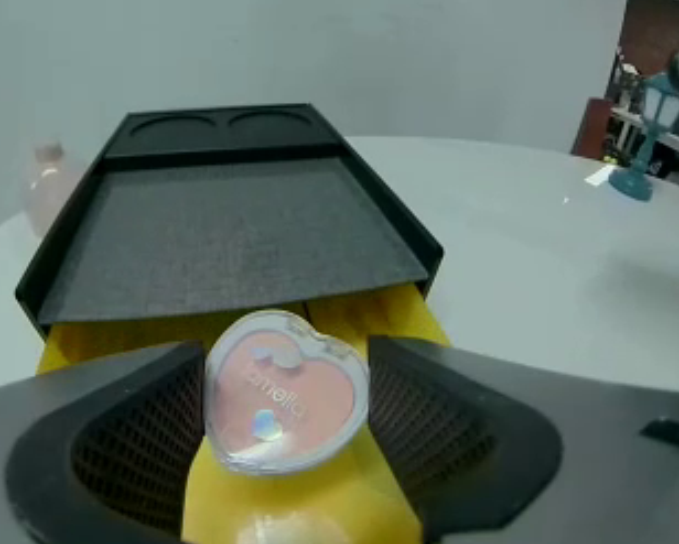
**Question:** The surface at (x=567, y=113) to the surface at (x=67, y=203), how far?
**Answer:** 180.5 cm

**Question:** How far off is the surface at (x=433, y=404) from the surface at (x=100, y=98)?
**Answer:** 59.8 cm

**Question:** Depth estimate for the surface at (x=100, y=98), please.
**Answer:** 39.8 cm

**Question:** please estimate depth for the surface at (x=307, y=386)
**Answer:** 10.1 cm

